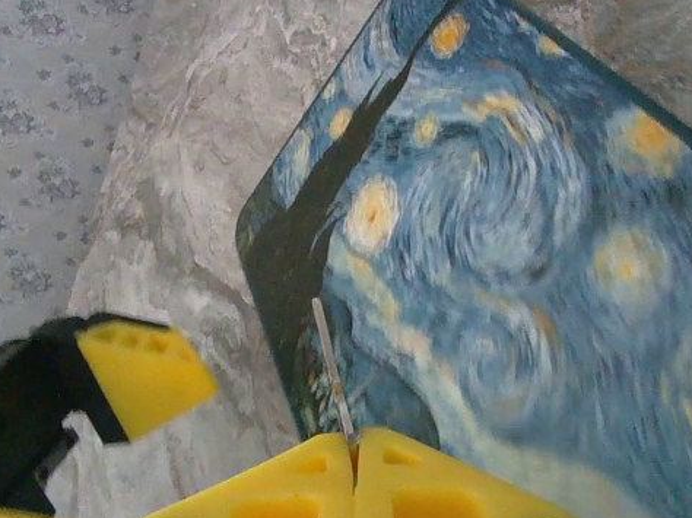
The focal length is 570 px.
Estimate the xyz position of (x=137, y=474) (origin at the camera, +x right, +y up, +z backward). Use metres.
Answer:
(-0.150, -0.156, -0.413)

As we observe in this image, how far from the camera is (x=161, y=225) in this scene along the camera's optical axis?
0.47m

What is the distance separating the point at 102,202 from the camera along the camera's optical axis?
1.973 feet

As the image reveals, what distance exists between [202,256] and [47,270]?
34.7 cm

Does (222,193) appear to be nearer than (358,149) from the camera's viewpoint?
No

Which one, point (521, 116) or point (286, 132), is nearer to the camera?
point (521, 116)

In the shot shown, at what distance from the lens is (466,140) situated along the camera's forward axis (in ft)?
0.45

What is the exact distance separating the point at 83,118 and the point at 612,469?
677 mm

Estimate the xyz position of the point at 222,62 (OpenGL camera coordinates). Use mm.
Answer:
(-97, 156, -446)

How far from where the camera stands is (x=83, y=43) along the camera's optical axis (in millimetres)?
631

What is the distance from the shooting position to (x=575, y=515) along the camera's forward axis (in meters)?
0.10

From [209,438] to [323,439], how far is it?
0.28 m

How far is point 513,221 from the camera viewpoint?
123 millimetres

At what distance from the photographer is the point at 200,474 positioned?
1.140 feet

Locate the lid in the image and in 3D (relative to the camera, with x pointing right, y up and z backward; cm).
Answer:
[564, 231], at (4.4, 0.6, -11.4)

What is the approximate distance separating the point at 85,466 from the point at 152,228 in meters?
0.21

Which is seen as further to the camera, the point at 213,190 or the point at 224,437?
the point at 213,190

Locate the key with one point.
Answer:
(333, 369)

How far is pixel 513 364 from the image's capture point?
11.7 centimetres
